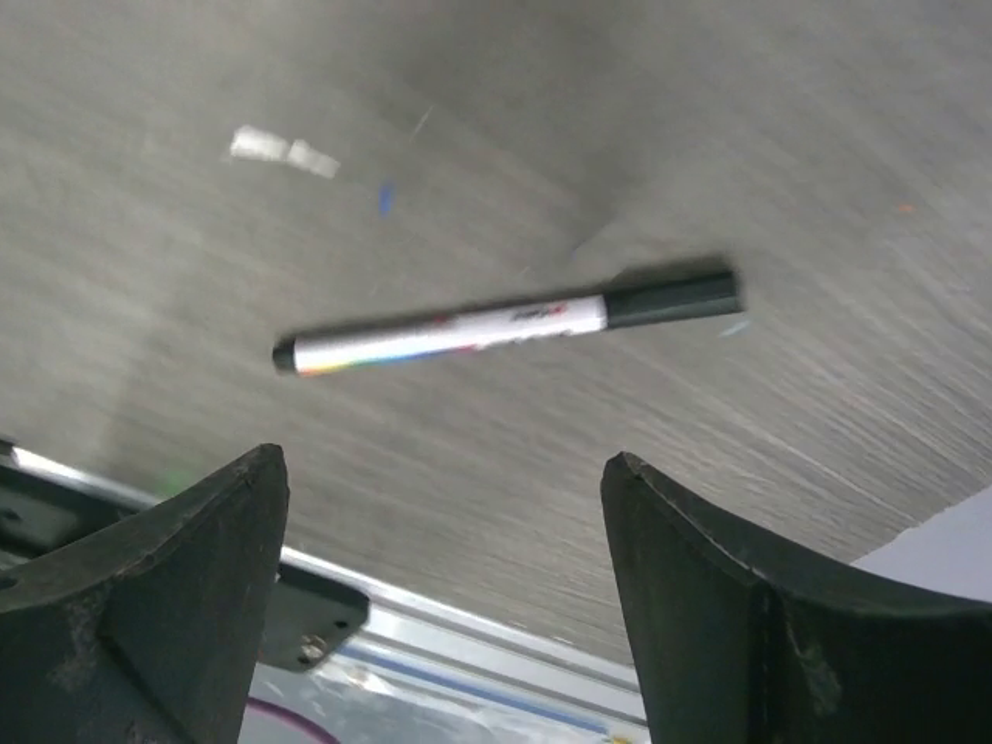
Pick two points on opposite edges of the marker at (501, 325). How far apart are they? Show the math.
True size ~ 14.4 cm
Edges: (273, 360), (736, 291)
Size in the image = sqrt((736 - 273)**2 + (360 - 291)**2) = 468 px
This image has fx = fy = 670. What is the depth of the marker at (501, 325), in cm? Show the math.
Depth = focal length * true size / size in the image = 670 * 14.4 / 468 = 20.6 cm
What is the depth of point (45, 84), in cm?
16.2
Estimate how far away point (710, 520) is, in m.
0.10
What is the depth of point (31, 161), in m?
0.17
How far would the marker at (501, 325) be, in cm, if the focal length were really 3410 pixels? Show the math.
Depth = focal length * true size / size in the image = 3410 * 14.4 / 468 = 104.9 cm
